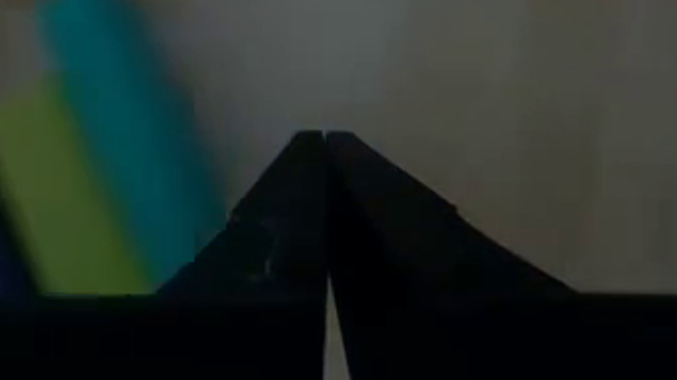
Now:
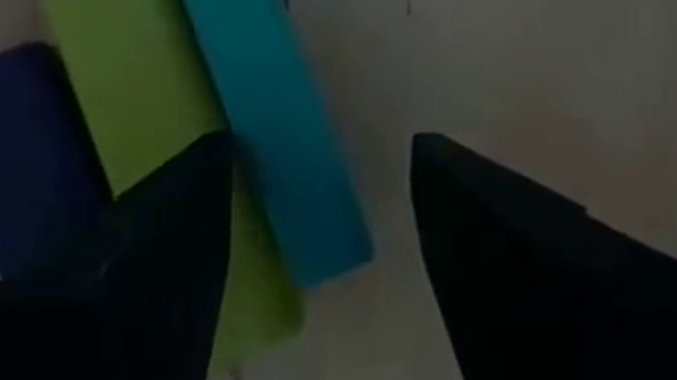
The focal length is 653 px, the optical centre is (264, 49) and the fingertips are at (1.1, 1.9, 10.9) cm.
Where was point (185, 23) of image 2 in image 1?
[84, 142]
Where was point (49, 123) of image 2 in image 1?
out of view
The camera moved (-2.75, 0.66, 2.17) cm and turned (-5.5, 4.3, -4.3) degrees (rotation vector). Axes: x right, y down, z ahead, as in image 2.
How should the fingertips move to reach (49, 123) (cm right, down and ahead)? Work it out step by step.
In image 1: out of view, so can't triangulate
Depth ~ 12.2 cm
Right of the camera = (x - centre x) * depth / focal length = (49 - 264) * 12.2 / 653 = -4.0 cm
Down from the camera = (y - centre y) * depth / focal length = (123 - 49) * 12.2 / 653 = 1.4 cm
Offset = (right, down, depth) - fingertips = (-4.0, 1.4, 12.2) - (1.1, 1.9, 10.9) = (-5.1, -0.5, 1.3) cm
Would closing now pinch that exact spot? no
